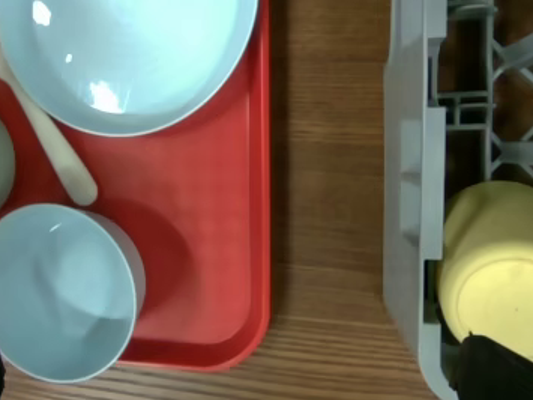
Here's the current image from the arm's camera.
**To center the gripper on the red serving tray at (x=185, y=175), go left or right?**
Left.

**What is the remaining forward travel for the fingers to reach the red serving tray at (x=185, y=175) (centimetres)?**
About 23.5 cm.

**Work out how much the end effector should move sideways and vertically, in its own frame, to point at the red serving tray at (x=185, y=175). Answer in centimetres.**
Left 2.9 cm, down 6.6 cm.

